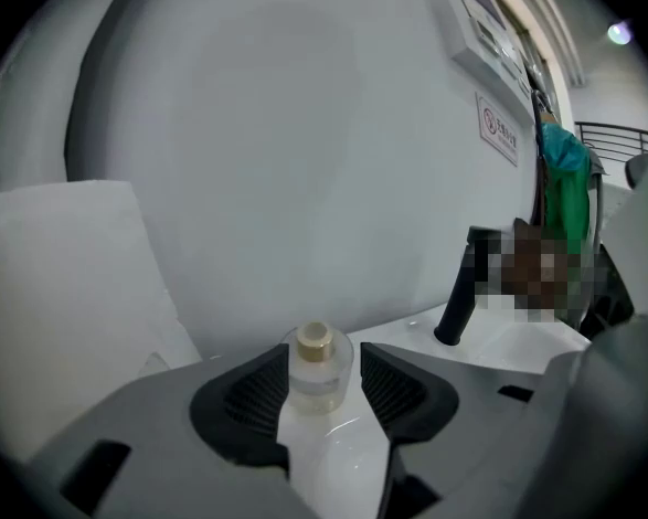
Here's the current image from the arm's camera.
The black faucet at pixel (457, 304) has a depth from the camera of 19.2 centimeters.
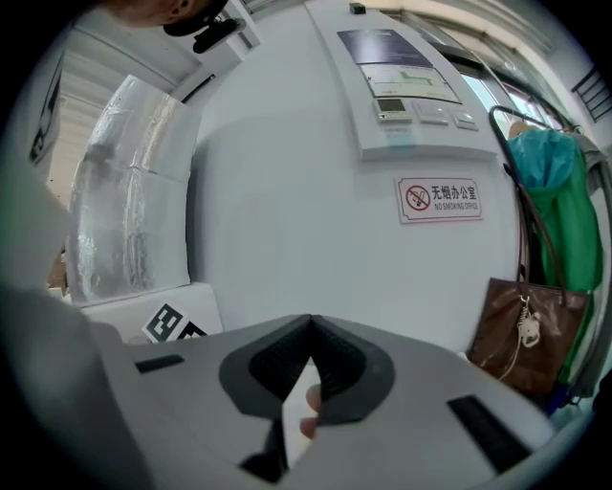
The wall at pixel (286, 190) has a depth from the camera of 38.7 centimeters.
